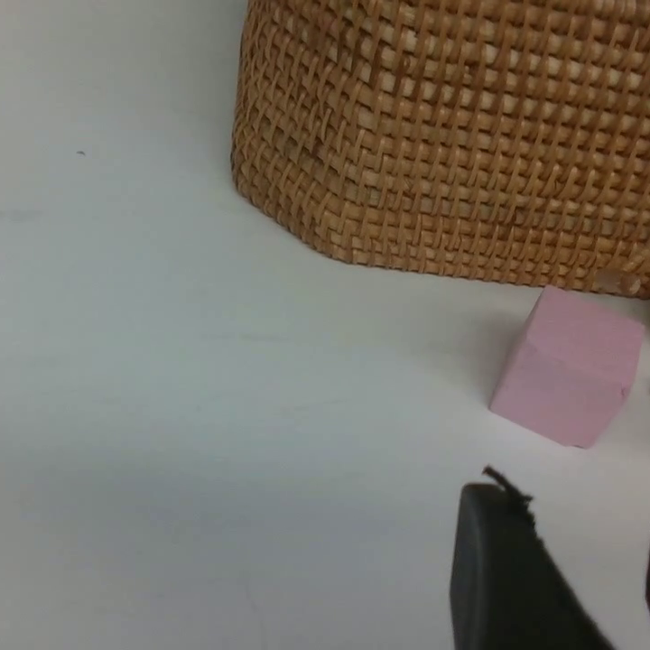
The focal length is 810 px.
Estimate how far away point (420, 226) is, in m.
0.305
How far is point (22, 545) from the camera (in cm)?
20.6
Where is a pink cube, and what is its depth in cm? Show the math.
Pixel: (568, 366)
Endpoints: (541, 434), (601, 306)
Size in pixels = √((601 − 541)² + (434 − 306)²) = 141 px
Actual size ≈ 4.6 cm
Depth = focal length × actual size / size in pixels = 810 × 4.6 / 141 = 26.4 cm
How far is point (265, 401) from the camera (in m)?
0.255
